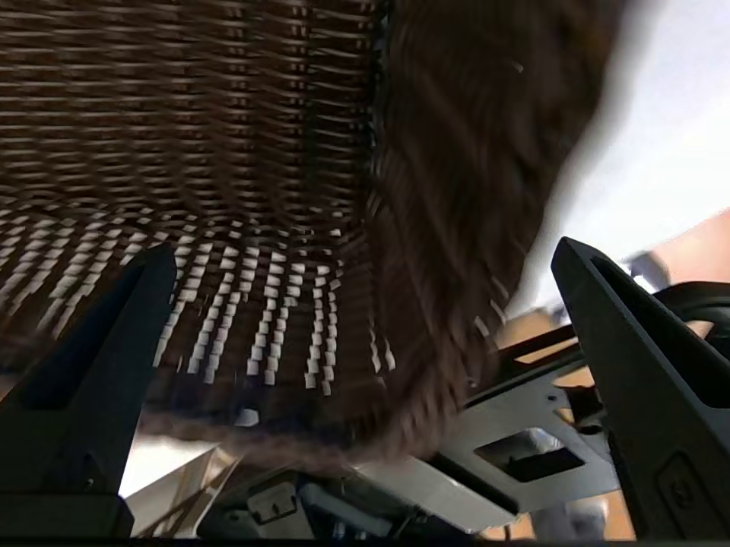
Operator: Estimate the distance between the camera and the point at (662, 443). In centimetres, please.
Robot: 9.3 cm
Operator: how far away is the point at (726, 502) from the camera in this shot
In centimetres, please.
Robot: 7.9 cm
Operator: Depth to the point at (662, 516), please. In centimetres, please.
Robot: 9.2 cm
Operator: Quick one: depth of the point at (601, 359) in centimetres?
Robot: 11.3 cm
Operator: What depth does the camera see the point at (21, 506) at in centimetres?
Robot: 5.4 cm
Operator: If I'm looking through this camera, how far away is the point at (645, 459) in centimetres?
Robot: 9.7 cm
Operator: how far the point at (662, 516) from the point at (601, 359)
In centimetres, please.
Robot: 3.2 cm
